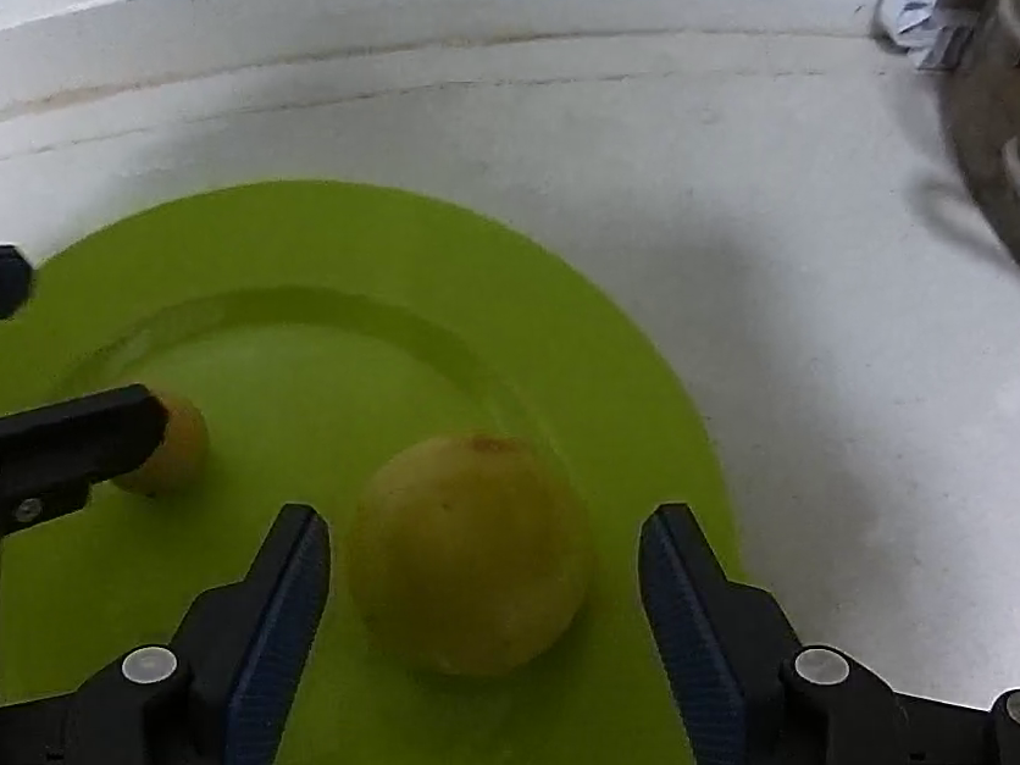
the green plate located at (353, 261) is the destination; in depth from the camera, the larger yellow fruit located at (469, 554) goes farther
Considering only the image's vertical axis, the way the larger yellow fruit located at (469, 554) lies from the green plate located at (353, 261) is down.
